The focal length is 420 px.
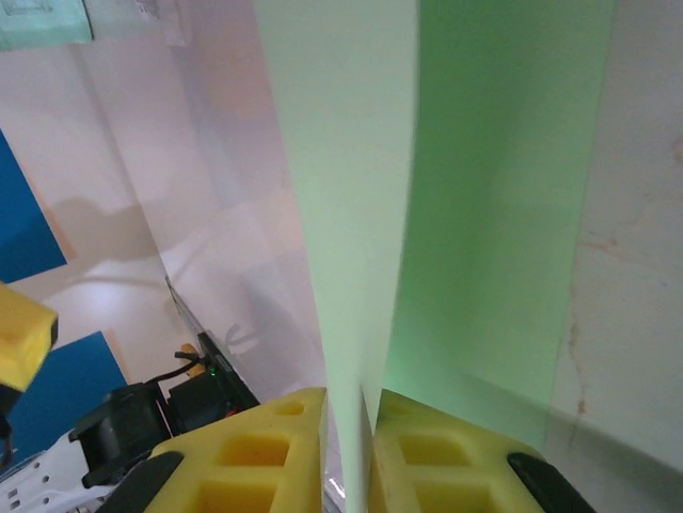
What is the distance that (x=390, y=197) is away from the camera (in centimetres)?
9.6

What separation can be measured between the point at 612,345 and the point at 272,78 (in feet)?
0.364

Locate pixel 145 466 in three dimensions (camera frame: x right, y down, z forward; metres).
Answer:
(-0.028, 0.031, 0.061)

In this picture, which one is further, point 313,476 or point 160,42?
point 160,42

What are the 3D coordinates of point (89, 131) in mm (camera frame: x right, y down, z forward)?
(-366, -182, 607)

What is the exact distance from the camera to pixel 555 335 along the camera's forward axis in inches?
3.07

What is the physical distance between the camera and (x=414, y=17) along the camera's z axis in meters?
0.073

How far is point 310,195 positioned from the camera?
0.126 metres

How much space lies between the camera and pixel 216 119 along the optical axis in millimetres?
195

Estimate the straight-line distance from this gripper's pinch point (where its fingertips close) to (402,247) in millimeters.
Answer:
39

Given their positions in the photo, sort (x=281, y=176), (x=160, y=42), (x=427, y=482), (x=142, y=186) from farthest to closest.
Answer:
(x=142, y=186)
(x=160, y=42)
(x=281, y=176)
(x=427, y=482)

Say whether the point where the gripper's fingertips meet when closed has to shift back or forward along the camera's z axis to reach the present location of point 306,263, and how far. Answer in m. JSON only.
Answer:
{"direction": "forward", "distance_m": 0.073}

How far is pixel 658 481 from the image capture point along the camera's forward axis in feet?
0.233

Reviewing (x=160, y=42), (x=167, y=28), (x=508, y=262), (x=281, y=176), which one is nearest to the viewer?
(x=508, y=262)

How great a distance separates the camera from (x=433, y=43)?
72 mm

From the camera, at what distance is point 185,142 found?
0.262m

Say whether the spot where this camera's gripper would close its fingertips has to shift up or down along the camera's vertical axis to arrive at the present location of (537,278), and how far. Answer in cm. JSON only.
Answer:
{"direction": "up", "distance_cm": 3.0}

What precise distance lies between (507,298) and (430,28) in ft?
0.173

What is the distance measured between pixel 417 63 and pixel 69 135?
67.2 centimetres

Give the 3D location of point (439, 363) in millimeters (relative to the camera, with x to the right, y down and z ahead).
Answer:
(27, 29, 114)

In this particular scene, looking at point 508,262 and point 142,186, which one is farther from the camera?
point 142,186

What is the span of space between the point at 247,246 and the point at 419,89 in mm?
168

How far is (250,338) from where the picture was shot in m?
0.318

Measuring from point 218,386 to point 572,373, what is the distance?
0.432m

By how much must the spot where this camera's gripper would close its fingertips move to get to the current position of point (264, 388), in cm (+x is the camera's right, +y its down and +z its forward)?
(-6.3, 7.5, 25.0)

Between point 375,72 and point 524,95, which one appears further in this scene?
point 375,72
